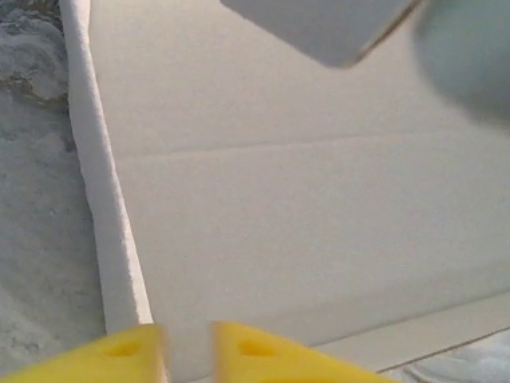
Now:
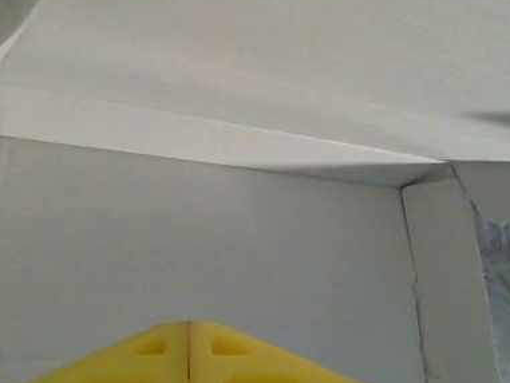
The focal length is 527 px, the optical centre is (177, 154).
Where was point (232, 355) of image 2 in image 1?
on the gripper
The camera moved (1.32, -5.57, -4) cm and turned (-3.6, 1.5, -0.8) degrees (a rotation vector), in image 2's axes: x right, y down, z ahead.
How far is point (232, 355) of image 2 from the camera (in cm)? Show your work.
Same point in image 1: it moves with the camera, so can't triangulate
Depth ≈ 7.6 cm
